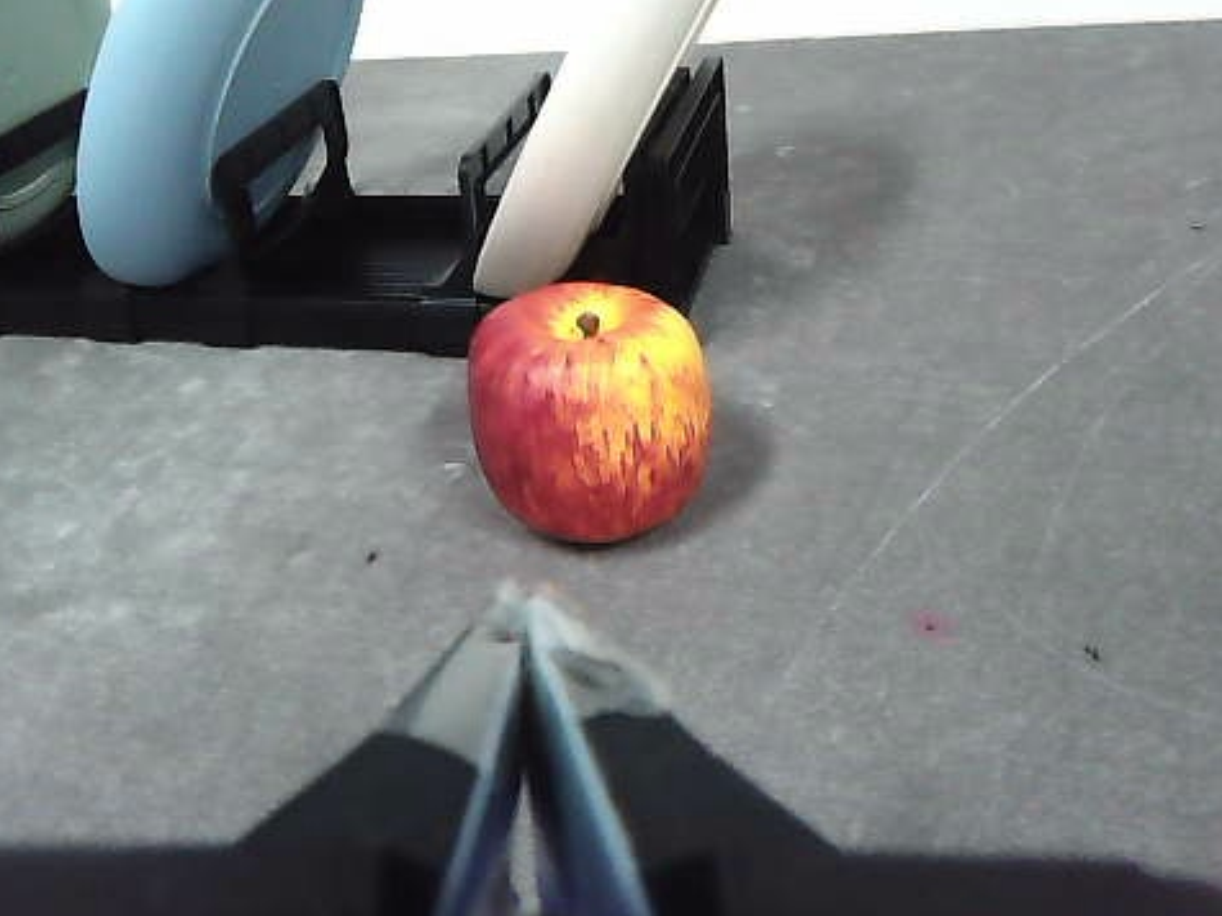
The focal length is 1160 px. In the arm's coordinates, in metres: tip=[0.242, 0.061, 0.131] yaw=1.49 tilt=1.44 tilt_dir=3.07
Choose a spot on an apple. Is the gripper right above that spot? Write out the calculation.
Apple: pixel (590, 397)
Going straight down, the gripper lands: below the picture
Gap right in the picture ≈ 0.013 m
Gap up in the picture ≈ 0.163 m
Picture right, in the arm's axes = (cos(yaw), sin(yaw)) = (cos(1.49), sin(1.49)) = (0.081, 0.997)
Picture up, in the arm's axes = (-sin(yaw), cos(yaw)) = (-0.997, 0.081)
Move = gap right · picture right + gap up · picture up = 0.013 · (0.081, 0.997) + 0.163 · (-0.997, 0.081) = (-0.161, 0.026) m
Goal = tip + move = (0.242, 0.061) + (-0.161, 0.026) = (0.081, 0.087) m
Distance to move = √((-0.161)² + 0.026²) = 0.163 m
Lined up (within 0.02 m)? 0.163 ≥ 0.02, so no
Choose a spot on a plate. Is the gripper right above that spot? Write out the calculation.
Plate: pixel (240, 6)
Going straight down, the gripper lands: below the picture
Gap right in the picture ≈ -0.095 m
Gap up in the picture ≈ 0.309 m
Picture right, in the arm's axes = (cos(yaw), sin(yaw)) = (cos(1.49), sin(1.49)) = (0.081, 0.997)
Picture up, in the arm's axes = (-sin(yaw), cos(yaw)) = (-0.997, 0.081)
Move = gap right · picture right + gap up · picture up = -0.095 · (0.081, 0.997) + 0.309 · (-0.997, 0.081) = (-0.316, -0.070) m
Goal = tip + move = (0.242, 0.061) + (-0.316, -0.070) = (-0.074, -0.009) m
Distance to move = √((-0.316)² + (-0.070)²) = 0.324 m
Lined up (within 0.02 m)? 0.324 ≥ 0.02, so no
